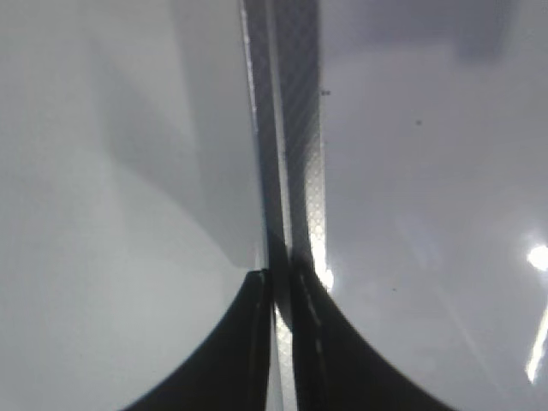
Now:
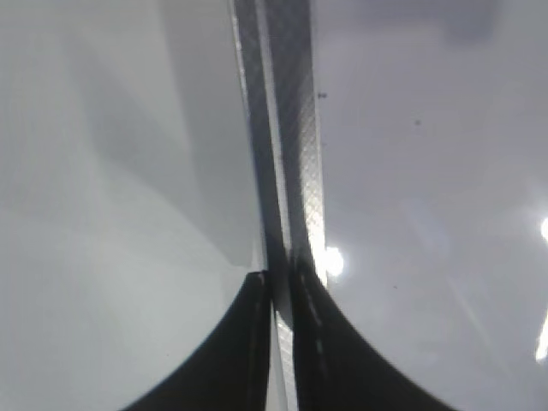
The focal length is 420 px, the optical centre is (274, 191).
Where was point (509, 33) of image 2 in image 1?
out of view
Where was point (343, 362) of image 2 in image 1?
on the gripper
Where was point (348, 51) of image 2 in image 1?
out of view
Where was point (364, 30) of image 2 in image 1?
out of view
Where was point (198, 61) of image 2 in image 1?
out of view
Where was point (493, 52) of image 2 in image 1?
out of view
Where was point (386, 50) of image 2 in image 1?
out of view
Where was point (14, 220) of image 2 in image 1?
out of view
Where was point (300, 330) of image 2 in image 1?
on the gripper
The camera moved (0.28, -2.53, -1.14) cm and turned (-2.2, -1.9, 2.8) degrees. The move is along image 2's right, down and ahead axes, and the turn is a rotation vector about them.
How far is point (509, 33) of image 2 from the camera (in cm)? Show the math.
Same point in image 1: out of view, so can't triangulate
Estimated depth ≈ 13.4 cm
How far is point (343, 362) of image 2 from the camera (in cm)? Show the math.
Same point in image 1: it moves with the camera, so can't triangulate
Estimated depth ≈ 7.5 cm
